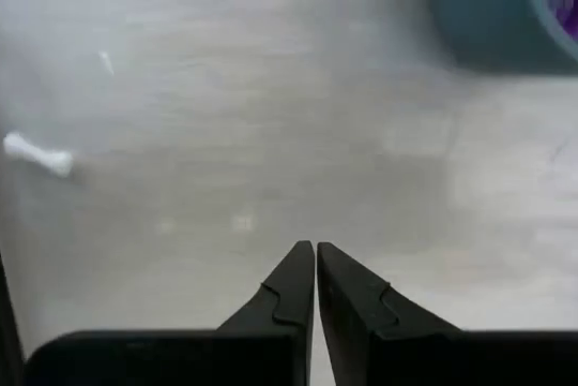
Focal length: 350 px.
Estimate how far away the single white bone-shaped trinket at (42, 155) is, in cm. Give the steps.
Real size ≈ 2.9 cm
Edge pixels: (4, 141), (71, 167)
Size in the image = √((71 − 4)² + (167 − 141)²) = 72 px
Depth = focal length × real size ÷ size in the image = 350 × 2.9 ÷ 72 = 14.1 cm
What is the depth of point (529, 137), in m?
0.130
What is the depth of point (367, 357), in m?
0.061
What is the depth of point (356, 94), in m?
0.129
